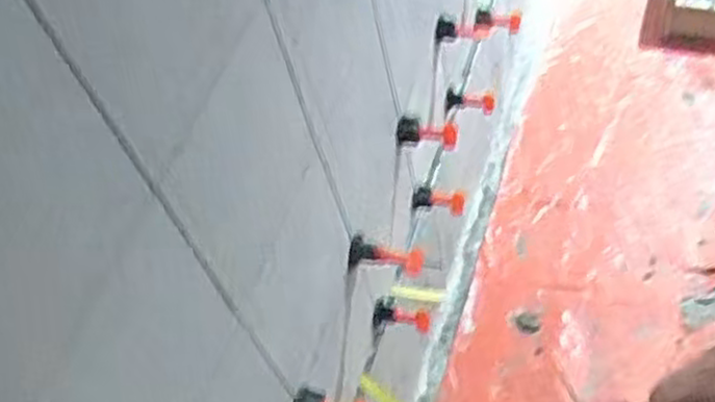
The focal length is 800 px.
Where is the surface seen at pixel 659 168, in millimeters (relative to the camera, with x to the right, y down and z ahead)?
(534, -58, 1375)

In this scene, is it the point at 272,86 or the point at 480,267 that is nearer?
the point at 272,86

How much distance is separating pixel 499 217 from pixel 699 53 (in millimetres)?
544

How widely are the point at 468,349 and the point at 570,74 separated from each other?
625 millimetres

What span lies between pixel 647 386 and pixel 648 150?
457 millimetres

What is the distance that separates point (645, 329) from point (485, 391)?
0.26m

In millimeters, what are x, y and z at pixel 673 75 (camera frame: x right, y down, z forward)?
(610, -243, 1497)

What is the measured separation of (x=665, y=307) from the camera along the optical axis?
120.8cm

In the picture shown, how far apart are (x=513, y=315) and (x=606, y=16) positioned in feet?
2.40

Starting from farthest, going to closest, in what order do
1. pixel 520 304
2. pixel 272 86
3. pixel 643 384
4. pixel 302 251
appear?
pixel 520 304, pixel 643 384, pixel 302 251, pixel 272 86

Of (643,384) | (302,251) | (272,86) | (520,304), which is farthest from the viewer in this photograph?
(520,304)

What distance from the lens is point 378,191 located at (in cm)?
95.9

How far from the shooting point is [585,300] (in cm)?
123.9

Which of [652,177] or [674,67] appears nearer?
[652,177]

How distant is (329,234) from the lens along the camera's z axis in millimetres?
681

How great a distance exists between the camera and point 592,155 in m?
1.42

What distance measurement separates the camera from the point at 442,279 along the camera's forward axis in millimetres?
1281

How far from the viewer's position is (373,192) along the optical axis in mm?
955

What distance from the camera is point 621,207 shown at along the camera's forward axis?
1335 millimetres

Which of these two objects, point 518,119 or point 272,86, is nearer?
point 272,86

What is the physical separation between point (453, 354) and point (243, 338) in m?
0.72

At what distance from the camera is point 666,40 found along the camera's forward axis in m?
1.51

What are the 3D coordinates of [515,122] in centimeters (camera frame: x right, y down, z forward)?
(29.3, -14.6, 146.5)
